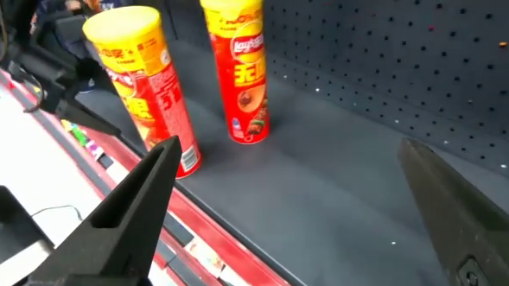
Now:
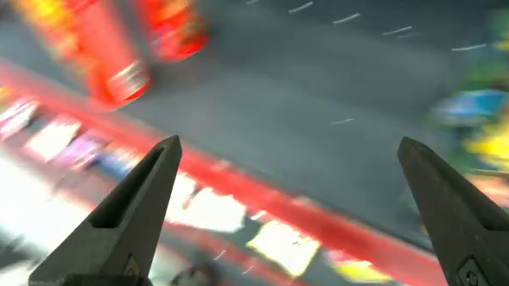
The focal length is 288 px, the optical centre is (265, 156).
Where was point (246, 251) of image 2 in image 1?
out of view
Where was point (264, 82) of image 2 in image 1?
[319, 184]
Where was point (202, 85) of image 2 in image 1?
[260, 175]
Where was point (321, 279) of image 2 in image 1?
out of view
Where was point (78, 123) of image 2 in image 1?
hidden
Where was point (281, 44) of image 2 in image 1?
[342, 145]
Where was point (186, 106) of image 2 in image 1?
[241, 194]
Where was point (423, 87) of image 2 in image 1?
hidden
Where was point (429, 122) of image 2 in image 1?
out of view
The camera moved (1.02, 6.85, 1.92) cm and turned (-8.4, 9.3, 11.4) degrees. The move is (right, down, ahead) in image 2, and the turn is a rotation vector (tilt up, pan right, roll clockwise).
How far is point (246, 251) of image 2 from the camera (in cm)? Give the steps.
Same point in image 1: out of view, so can't triangulate
Depth ≈ 66.2 cm
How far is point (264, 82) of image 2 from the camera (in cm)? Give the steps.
Same point in image 1: (319, 184)
Lens distortion: small
Without the rotation = (319, 184) rotated by (8.4, -9.3, -11.4) degrees = (272, 135)
Shift in y = 135 - 82 = 53 px
Pixels from centre = 135 - 156 = -21 px
Depth = (focal length · move down - pixels from centre · move ahead) / shift = (288 · 6.85 - (-21) · 1.92) / 53 = (1972.8 - (-40.32)) / 53 = 2013.12 / 53 = 38.0 cm
